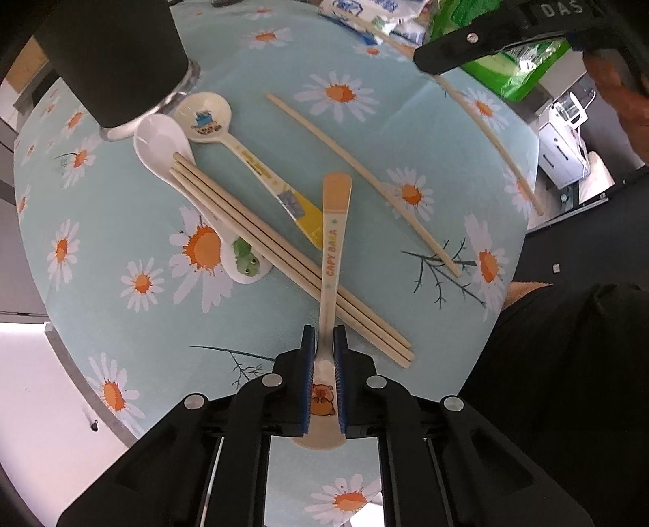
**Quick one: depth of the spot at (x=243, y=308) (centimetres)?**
13.6 centimetres

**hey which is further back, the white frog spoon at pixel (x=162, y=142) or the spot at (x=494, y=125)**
The spot at (x=494, y=125)

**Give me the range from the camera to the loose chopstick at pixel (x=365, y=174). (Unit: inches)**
6.1 inches

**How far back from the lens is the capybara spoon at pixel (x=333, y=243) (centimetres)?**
13.1 centimetres

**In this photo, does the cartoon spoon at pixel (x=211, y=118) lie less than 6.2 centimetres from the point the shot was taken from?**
No

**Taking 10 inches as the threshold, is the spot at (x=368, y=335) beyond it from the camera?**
No

